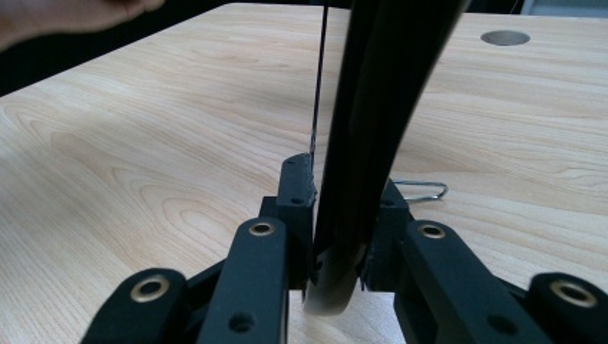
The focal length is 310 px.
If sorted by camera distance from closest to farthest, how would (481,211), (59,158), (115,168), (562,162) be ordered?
(481,211), (562,162), (115,168), (59,158)

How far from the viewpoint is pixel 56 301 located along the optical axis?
0.570 ft

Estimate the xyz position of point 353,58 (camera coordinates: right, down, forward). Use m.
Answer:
(0.009, -0.020, 0.054)

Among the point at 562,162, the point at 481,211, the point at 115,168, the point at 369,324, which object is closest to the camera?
the point at 369,324

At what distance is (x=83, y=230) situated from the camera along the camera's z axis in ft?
0.702

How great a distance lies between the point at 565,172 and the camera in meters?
0.197

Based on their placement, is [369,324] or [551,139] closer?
[369,324]

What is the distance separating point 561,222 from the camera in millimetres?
170

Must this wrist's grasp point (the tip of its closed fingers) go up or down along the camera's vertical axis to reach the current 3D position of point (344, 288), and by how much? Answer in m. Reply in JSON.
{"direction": "down", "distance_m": 0.028}

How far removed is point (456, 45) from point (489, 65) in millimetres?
61

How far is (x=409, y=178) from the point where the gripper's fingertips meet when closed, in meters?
0.116

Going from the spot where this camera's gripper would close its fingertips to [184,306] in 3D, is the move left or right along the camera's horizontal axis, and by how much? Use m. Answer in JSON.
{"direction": "left", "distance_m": 0.032}

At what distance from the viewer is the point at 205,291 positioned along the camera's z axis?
0.068 meters

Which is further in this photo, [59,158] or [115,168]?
[59,158]

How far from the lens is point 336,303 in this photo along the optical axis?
0.096 m

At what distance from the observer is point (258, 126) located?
11.17 inches

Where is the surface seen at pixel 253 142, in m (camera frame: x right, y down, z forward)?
(-0.043, -0.025, 0.266)

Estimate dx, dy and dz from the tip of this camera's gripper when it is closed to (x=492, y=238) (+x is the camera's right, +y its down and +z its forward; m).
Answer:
(0.094, 0.030, 0.056)

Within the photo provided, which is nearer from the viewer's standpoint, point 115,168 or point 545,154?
point 545,154

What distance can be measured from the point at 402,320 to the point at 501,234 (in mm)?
127

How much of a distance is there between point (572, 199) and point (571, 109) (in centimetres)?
10.6

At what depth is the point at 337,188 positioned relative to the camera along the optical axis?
0.232 ft

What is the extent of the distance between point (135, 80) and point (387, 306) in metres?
0.410

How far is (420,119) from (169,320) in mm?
249

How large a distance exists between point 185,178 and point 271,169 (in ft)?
0.223

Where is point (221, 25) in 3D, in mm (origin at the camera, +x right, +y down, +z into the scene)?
(-147, -263, 555)

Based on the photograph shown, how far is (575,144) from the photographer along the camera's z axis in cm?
21.4
